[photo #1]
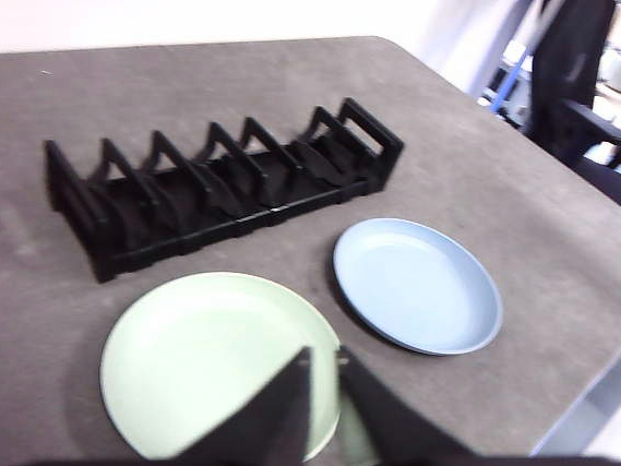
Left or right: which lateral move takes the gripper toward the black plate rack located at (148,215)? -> left
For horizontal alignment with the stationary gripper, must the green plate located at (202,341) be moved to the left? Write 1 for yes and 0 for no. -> 0
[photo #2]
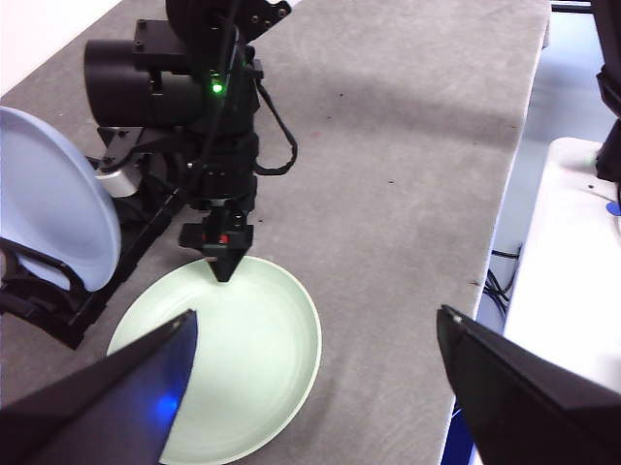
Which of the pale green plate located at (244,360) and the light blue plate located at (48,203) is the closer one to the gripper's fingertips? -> pale green plate
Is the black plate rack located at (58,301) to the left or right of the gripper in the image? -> left
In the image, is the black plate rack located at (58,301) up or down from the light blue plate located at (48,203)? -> down
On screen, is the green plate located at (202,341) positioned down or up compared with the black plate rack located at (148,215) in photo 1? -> down
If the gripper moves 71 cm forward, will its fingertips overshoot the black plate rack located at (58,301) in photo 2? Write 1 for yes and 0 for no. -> 1
